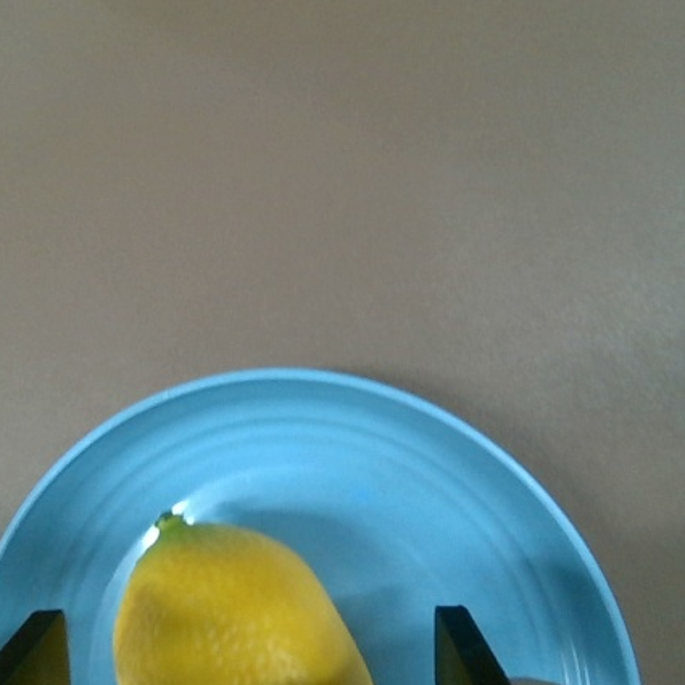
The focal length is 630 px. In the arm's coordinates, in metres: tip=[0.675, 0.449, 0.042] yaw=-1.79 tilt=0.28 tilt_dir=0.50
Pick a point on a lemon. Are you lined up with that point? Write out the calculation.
Lemon: at (242, 672)
Where the gripper would land: (253, 616)
Gap right in the image ~ 0.002 m
Gap up in the image ~ -0.007 m
Image right, in the arm's axes = (cos(yaw), sin(yaw)) = (cos(-1.79), sin(-1.79)) = (-0.217, -0.976)
Image up, in the arm's axes = (-sin(yaw), cos(yaw)) = (0.976, -0.217)
Move = gap right * image right + gap up * image up = 0.002 * (-0.217, -0.976) + (-0.007) * (0.976, -0.217) = (-0.007, 0.000) m
Goal = tip + move = (0.675, 0.449) + (-0.007, 0.000) = (0.668, 0.449) m
Length of the move = sqrt((-0.007)**2 + 0.000**2) = 0.007 m
Lined up (within 0.02 m)? 0.007 < 0.02, so yes
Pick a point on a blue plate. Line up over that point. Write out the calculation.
Blue plate: at (410, 514)
Where the gripper would land: (253, 616)
Gap right in the image ~ 0.041 m
Gap up in the image ~ 0.023 m
Image right, in the arm's axes = (cos(yaw), sin(yaw)) = (cos(-1.79), sin(-1.79)) = (-0.217, -0.976)
Image up, in the arm's axes = (-sin(yaw), cos(yaw)) = (0.976, -0.217)
Move = gap right * image right + gap up * image up = 0.041 * (-0.217, -0.976) + 0.023 * (0.976, -0.217) = (0.014, -0.045) m
Goal = tip + move = (0.675, 0.449) + (0.014, -0.045) = (0.689, 0.404) m
Length of the move = sqrt(0.014**2 + (-0.045)**2) = 0.047 m
Lined up before moving (within 0.02 m)? 0.047 >= 0.02, so no
